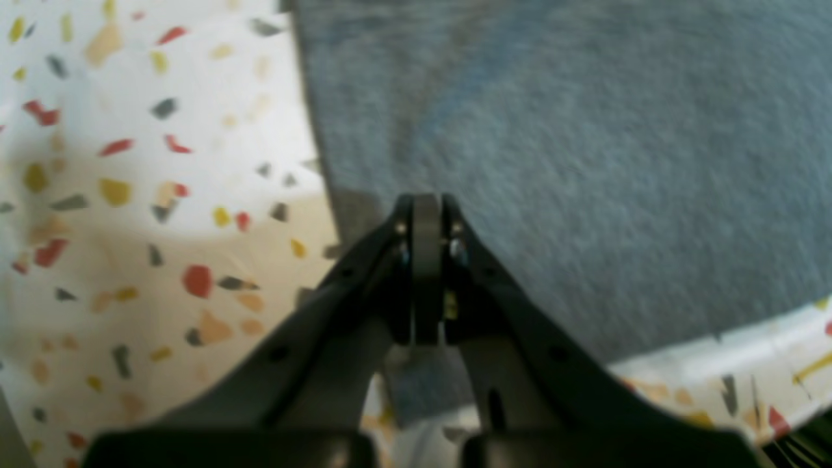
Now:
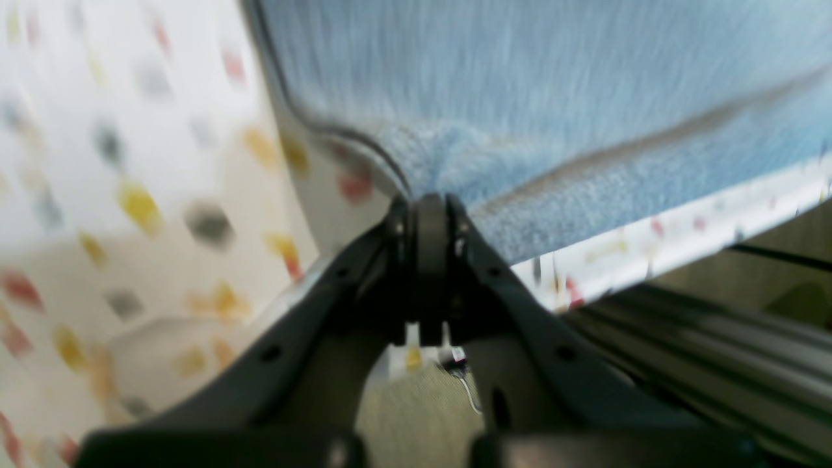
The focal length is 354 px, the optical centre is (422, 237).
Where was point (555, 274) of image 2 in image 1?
[757, 411]
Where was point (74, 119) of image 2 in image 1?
[279, 278]
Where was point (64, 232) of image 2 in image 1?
hidden
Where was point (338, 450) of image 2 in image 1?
on the gripper
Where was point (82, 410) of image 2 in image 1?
out of view
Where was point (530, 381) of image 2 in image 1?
on the gripper
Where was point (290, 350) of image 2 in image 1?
on the gripper
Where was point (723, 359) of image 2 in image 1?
out of view
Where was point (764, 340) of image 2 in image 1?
out of view
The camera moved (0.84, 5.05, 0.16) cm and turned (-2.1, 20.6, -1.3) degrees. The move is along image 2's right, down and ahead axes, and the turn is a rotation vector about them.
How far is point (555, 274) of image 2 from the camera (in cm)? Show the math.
Same point in image 1: (757, 411)
Lens distortion: small
Without the rotation = (757, 411) rotated by (2.1, -20.6, 1.3) degrees = (565, 365)
Parallax in y = 365 − 274 = 91 px
Pixels from centre = 365 − 237 = 128 px
Depth = (focal length × move down − pixels from centre × move ahead) / parallax = (354 × 5.05 − 128 × 0.16) / 91 = (1787.7 − 20.48) / 91 = 1767.22 / 91 = 19.4 cm
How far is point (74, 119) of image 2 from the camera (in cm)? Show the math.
Same point in image 1: (279, 278)
Lens distortion: small
Without the rotation = (279, 278) rotated by (2.1, -20.6, 1.3) degrees = (97, 268)
Parallax in y = 268 − 119 = 149 px
Pixels from centre = 268 − 237 = 31 px
Depth = (focal length × move down − pixels from centre × move ahead) / parallax = (354 × 5.05 − 31 × 0.16) / 149 = (1787.7 − 4.96) / 149 = 1782.74 / 149 = 12.0 cm
